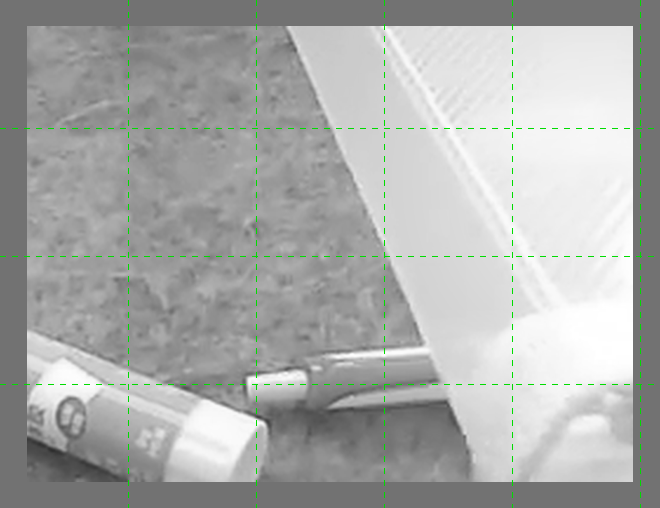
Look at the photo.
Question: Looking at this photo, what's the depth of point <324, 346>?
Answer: 0.22 m.

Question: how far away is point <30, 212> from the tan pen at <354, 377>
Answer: 0.09 m.

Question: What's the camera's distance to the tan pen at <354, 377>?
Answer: 0.21 m.

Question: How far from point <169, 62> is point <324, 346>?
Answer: 0.09 m.

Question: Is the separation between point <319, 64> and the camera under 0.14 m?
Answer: Nope.

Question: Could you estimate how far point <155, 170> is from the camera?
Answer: 0.25 m.

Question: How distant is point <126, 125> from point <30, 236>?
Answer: 0.04 m.

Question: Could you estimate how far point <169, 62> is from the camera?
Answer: 0.27 m.

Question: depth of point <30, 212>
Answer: 0.24 m.

